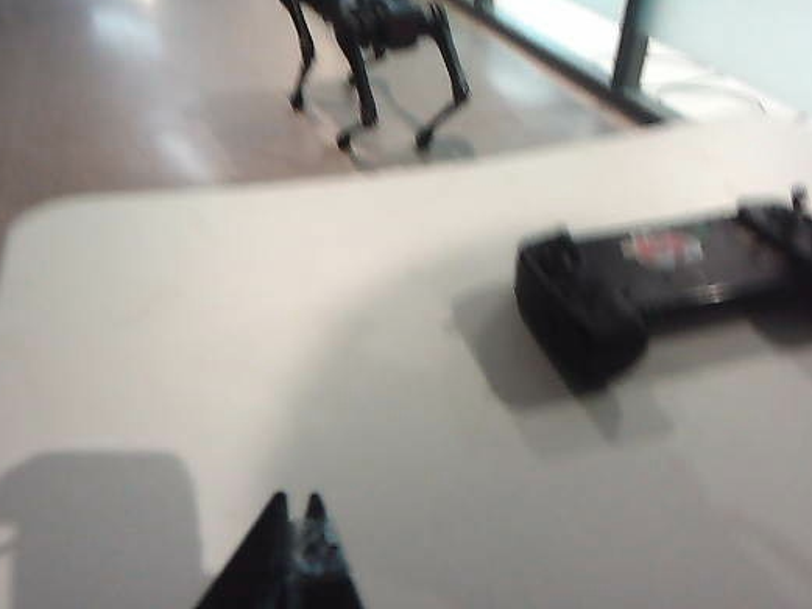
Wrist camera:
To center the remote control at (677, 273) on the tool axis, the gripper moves 0.201 metres to the right and 0.154 metres down.
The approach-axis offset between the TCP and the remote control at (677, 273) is 0.312 metres.
